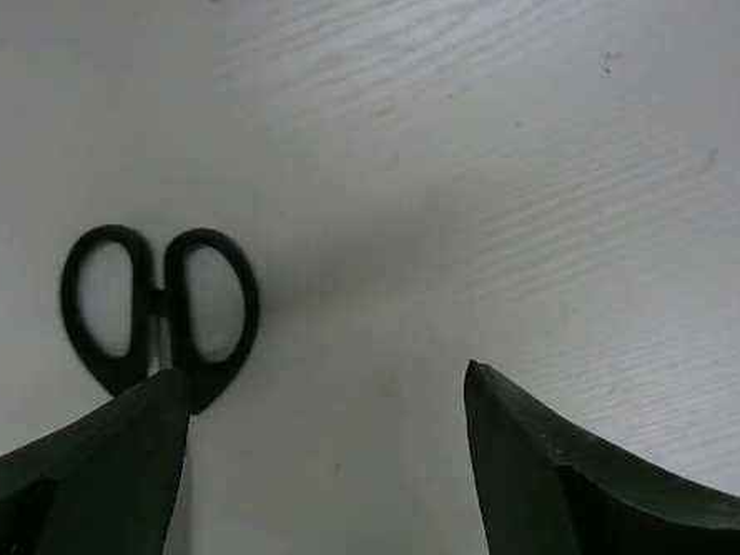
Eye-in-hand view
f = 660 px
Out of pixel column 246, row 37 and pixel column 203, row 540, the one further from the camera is pixel column 203, row 540.
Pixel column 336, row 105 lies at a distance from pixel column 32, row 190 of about 102mm.
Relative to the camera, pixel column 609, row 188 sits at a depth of 203mm.
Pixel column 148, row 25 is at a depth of 197mm.
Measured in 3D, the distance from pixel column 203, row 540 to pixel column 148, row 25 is 174mm.
